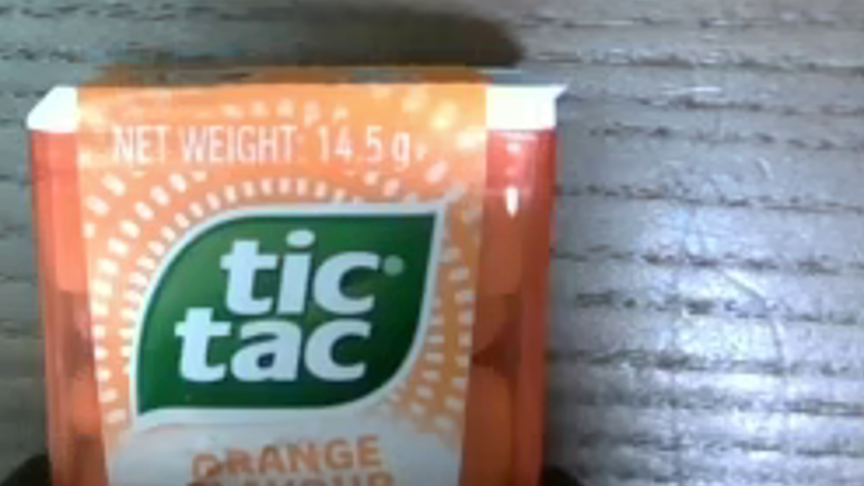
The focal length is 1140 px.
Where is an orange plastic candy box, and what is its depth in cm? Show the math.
Pixel: (292, 215)
Edges: (50, 405), (540, 405)
Span in pixels = 540 - 50 = 490 px
Actual span ≈ 3.5 cm
Distance = focal length · actual span / span in pixels = 1140 · 3.5 / 490 = 8.1 cm
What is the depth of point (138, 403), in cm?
7.9
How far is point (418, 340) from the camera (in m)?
0.079
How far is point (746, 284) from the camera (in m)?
0.097
